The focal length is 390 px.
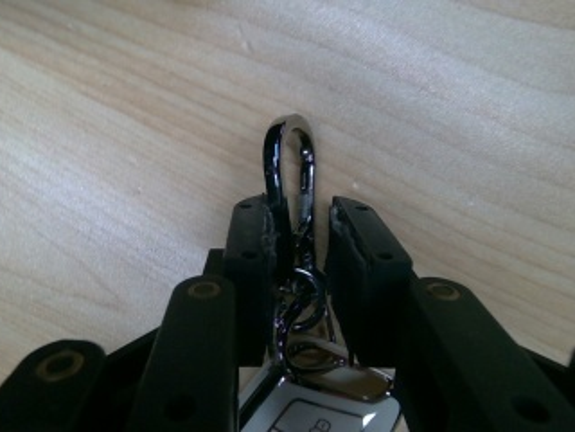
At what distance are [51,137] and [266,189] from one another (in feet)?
0.21

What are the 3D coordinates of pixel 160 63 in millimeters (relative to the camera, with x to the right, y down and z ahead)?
(-34, -41, 103)

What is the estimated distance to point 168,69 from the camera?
103mm

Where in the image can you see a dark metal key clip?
[290,162]

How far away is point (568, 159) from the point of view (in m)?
0.11

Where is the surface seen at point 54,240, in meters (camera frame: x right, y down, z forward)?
(-0.066, 0.007, 0.107)

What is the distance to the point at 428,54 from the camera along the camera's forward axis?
0.11 meters

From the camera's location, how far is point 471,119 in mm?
109

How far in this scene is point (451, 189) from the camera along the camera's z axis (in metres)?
0.11

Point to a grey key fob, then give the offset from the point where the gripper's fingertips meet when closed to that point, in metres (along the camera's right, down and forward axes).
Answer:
[318, 414], offset (0.004, 0.034, -0.029)

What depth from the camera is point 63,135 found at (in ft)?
0.34

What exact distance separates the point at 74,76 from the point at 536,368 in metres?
0.12

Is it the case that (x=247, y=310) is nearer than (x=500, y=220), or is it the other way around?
(x=247, y=310)

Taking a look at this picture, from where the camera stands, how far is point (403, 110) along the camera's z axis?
0.352 ft

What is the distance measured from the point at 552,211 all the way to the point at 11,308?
157mm

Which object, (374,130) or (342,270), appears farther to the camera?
(374,130)

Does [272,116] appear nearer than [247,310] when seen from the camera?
No

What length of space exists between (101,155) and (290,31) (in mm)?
61

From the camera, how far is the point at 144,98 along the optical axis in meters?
0.10
